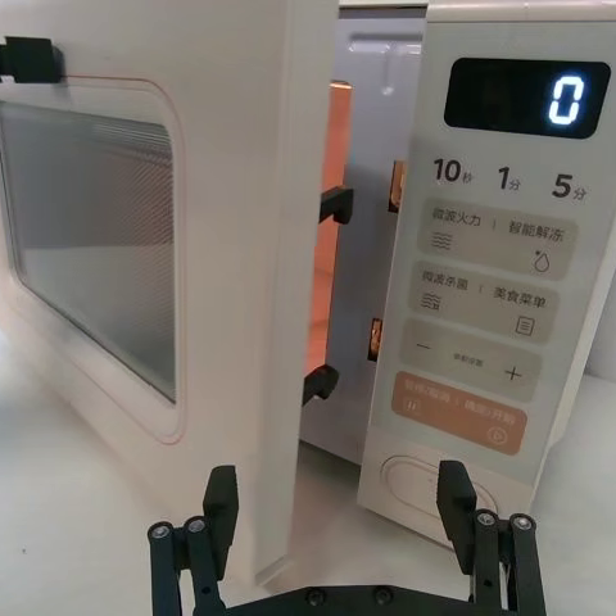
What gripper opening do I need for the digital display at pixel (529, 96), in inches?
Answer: It's about 0.9 inches across.
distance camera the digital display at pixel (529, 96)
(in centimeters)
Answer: Around 17.9 centimeters.
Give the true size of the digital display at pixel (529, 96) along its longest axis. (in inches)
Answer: About 2.1 inches.
